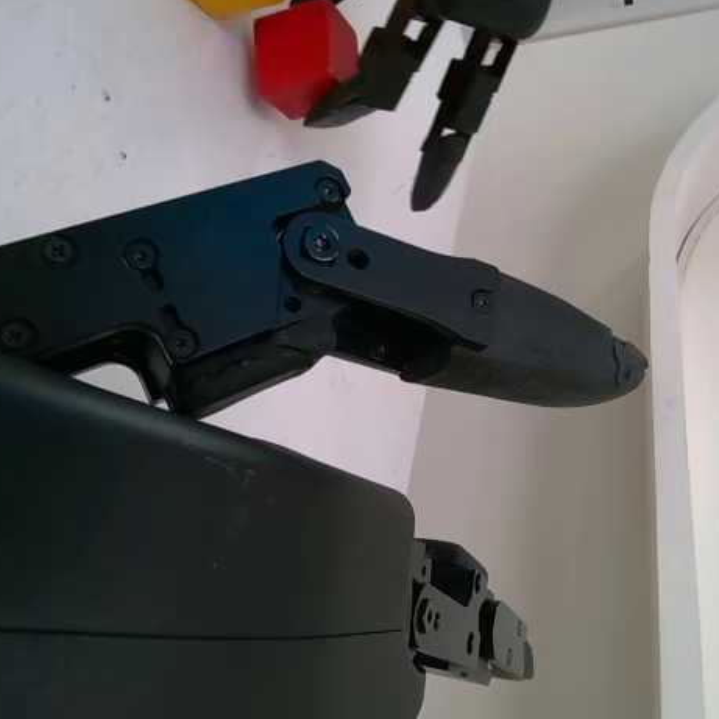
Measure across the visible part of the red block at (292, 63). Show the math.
True span ≈ 6.5 cm
Edges: (255, 77), (355, 41)
Apparent span = √((355 - 255)² + (77 - 41)²) = 106 px
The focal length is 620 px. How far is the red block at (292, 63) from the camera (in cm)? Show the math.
Distance from the camera = focal length · true span / apparent span = 620 · 6.5 / 106 = 38.0 cm
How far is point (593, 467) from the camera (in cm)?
81.6
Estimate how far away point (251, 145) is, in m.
0.386
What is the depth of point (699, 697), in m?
0.579
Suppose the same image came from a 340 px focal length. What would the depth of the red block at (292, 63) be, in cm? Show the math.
Distance from the camera = focal length · true span / apparent span = 340 · 6.5 / 106 = 20.8 cm
